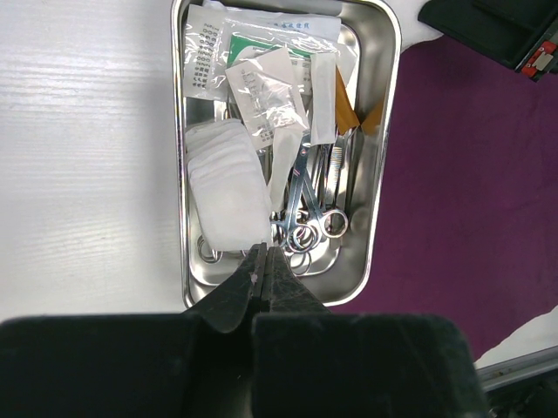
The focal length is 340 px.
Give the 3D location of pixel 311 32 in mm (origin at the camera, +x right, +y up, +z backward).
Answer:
(23, 135, -253)

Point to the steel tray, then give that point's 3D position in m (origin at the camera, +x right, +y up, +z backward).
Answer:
(381, 155), at (0.078, 0.046, -0.268)

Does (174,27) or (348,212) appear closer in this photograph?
(174,27)

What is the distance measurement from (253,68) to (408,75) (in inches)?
5.82

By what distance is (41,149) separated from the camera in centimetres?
23.1

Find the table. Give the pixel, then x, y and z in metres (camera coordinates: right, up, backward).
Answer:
(87, 131), at (-0.136, 0.058, -0.237)

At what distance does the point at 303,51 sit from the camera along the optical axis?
25.3 centimetres

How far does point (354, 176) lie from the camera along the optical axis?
30.5cm

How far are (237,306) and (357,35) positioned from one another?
26.2 centimetres

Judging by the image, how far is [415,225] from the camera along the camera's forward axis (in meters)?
0.358

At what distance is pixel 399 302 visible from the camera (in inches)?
15.09

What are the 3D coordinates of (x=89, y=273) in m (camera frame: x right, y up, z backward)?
(-0.151, -0.047, -0.266)

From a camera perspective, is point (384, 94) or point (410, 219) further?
point (410, 219)

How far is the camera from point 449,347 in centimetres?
3.2

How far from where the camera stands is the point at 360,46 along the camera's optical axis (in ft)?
0.906

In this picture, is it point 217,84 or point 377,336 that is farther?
point 217,84

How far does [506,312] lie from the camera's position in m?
0.452

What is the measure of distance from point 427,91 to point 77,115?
292 mm

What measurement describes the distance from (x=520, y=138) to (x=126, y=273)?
41.8 cm
